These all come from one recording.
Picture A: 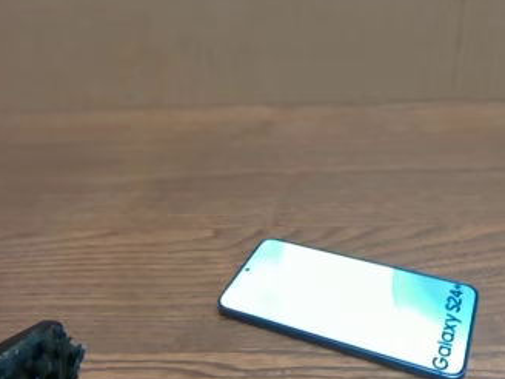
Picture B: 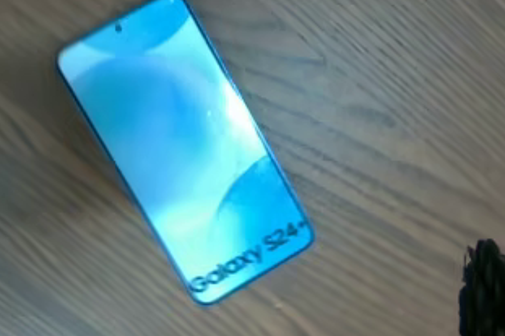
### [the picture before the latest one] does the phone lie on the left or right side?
Right.

